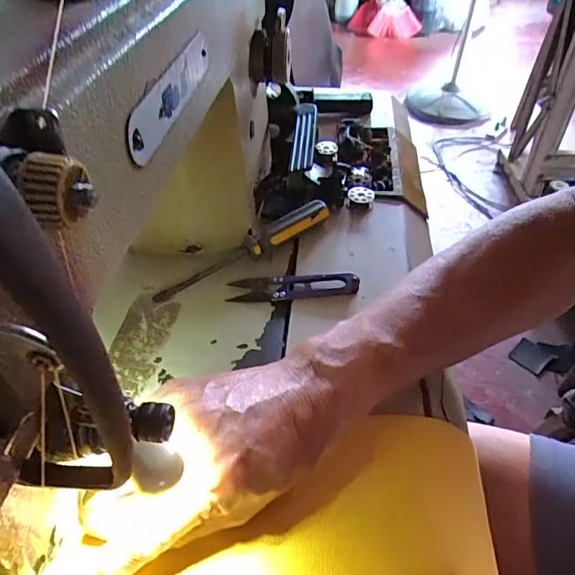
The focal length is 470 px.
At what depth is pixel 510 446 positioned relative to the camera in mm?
456

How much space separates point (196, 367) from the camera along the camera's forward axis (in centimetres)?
31.9

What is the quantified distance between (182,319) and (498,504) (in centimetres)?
33.1

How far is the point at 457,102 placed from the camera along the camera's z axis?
2.399 m

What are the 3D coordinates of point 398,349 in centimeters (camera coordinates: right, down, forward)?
(6.2, 3.5, 26.2)

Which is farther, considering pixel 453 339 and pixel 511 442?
pixel 511 442

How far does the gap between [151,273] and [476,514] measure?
0.302 metres

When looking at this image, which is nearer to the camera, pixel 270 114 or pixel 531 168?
pixel 270 114

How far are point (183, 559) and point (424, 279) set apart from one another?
204 mm

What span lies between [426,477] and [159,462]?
17.3 centimetres

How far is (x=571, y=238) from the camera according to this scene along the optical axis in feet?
0.965

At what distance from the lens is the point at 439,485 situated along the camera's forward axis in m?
0.270

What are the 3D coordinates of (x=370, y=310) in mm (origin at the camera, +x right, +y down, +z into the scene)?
(50, 14, 285)

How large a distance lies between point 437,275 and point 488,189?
186.5 cm

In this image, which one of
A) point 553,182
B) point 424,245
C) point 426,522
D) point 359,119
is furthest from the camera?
point 553,182

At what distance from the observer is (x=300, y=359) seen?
0.260 m

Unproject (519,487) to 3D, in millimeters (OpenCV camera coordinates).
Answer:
(210, 181, 423)

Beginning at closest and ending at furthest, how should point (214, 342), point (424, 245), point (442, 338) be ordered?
1. point (442, 338)
2. point (214, 342)
3. point (424, 245)

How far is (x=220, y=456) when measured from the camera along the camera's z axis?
0.653 feet

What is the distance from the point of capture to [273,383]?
0.243 m

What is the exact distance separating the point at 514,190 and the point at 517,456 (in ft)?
5.704

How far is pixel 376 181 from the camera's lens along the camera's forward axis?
48.2 cm

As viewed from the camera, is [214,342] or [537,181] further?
[537,181]
